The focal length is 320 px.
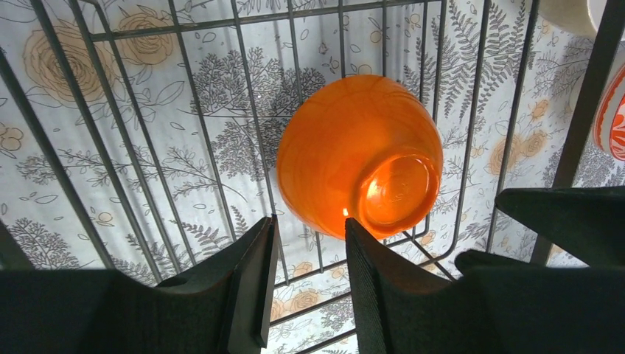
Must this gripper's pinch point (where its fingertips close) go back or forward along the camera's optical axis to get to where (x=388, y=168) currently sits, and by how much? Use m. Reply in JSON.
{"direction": "forward", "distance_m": 0.024}

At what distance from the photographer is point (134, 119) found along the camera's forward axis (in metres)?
0.189

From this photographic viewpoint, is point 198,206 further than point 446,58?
No

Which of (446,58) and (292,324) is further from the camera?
(292,324)

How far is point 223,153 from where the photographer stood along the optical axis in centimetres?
21.7

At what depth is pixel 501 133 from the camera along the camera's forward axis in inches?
12.26

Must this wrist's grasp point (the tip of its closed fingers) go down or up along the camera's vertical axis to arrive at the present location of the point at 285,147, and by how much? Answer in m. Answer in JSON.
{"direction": "up", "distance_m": 0.040}

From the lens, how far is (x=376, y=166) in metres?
0.169

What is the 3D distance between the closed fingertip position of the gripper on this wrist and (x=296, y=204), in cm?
5.3

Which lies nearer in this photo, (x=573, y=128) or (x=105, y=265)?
(x=573, y=128)

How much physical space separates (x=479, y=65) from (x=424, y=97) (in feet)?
0.166

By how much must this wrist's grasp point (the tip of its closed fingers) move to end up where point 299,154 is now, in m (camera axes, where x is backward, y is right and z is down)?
(-0.040, -0.006, -0.034)

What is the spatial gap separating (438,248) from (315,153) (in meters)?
0.233

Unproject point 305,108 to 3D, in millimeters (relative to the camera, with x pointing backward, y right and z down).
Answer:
(-195, -5, -44)

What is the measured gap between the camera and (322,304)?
313 millimetres

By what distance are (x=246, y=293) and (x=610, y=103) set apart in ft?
1.137

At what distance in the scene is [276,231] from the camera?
13.5cm

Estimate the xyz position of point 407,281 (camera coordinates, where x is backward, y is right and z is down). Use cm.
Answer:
(-7.2, 2.1, 2.3)

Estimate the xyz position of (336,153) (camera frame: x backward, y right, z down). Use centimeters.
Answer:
(-17.6, 1.2, -1.5)

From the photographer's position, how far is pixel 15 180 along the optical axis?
7.02 inches

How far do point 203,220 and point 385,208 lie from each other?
13.2 cm

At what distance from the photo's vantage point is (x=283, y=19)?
19.6 cm

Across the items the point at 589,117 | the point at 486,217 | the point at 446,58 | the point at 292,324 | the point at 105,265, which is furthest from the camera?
the point at 486,217

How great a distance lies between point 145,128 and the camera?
0.193 metres

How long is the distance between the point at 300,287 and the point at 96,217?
0.576 feet

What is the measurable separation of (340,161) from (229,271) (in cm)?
10.6

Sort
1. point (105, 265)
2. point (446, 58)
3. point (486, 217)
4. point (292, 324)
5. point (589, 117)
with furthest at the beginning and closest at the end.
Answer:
1. point (486, 217)
2. point (292, 324)
3. point (446, 58)
4. point (105, 265)
5. point (589, 117)
